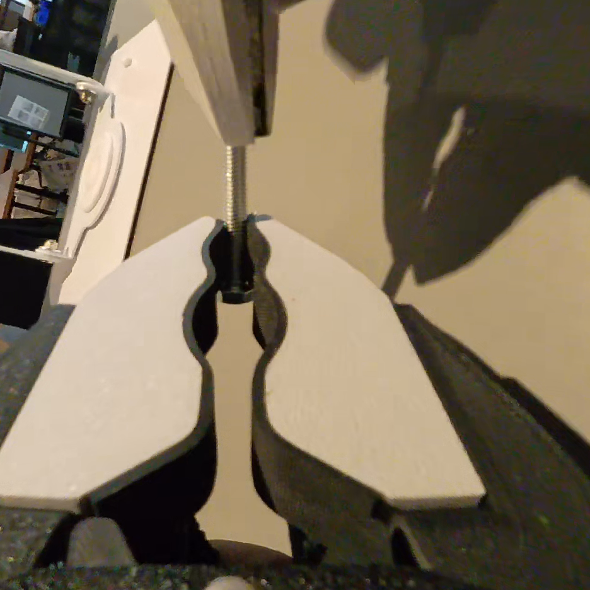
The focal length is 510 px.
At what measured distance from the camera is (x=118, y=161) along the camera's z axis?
0.338 m

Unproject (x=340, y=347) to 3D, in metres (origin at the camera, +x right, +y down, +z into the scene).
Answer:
(0.007, 0.009, 0.090)

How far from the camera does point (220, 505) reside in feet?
0.624

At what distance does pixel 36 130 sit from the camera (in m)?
2.017

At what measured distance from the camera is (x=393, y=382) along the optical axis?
85 mm

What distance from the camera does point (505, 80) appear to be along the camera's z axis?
0.134 m

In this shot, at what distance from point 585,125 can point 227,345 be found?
0.140m

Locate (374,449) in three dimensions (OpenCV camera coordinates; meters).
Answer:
(0.010, 0.021, 0.074)

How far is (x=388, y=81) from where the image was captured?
164mm

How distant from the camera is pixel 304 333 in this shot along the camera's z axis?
0.300 feet

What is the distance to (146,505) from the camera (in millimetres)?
68

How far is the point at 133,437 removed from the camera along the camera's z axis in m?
0.070

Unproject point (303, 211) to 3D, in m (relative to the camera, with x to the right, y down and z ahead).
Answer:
(0.001, -0.031, 0.186)
